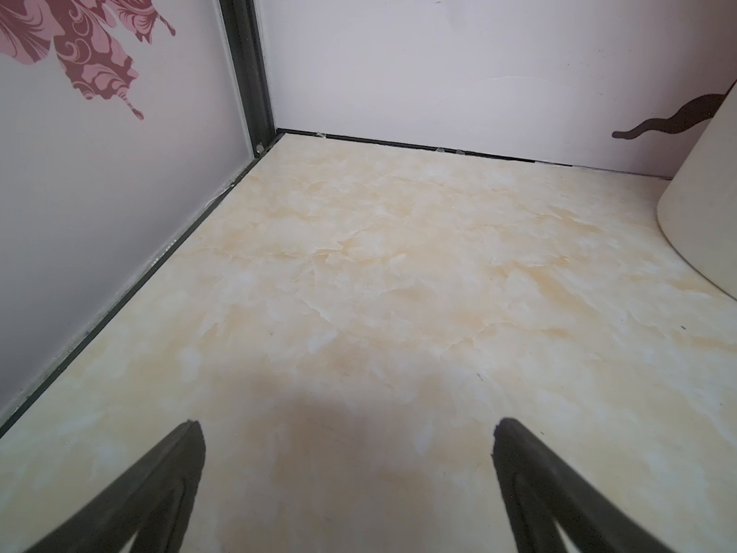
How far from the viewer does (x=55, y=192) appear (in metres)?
0.218

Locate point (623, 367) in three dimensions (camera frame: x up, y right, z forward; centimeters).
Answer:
(-5.4, 16.2, 21.4)

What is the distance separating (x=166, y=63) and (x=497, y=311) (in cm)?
37.8

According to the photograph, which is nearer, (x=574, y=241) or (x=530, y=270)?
(x=530, y=270)

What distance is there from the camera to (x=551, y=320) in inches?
9.27

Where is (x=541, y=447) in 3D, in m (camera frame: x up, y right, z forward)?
(-0.040, 0.042, 0.082)

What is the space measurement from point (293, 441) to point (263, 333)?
71 mm

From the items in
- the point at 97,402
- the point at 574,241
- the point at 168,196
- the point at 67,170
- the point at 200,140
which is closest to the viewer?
the point at 97,402

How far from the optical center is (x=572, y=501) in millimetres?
67

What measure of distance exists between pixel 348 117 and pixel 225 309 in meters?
0.323

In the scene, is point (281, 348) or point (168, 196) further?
point (168, 196)

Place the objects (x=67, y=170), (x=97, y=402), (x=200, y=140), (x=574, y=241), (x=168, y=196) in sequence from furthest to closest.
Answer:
1. (x=200, y=140)
2. (x=168, y=196)
3. (x=574, y=241)
4. (x=67, y=170)
5. (x=97, y=402)

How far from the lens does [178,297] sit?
0.758 ft

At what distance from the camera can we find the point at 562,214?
0.320m

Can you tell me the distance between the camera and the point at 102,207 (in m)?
0.254

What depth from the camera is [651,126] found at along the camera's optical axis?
0.373 metres

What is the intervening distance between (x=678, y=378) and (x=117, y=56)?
1.557 feet

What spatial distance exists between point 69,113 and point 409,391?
12.50 inches

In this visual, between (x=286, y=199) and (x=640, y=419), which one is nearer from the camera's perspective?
(x=640, y=419)

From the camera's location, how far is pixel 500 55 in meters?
0.355

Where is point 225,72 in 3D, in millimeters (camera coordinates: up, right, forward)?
(244, -183, 370)

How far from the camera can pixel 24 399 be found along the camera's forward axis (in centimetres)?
21.8

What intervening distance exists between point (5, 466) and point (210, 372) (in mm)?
106
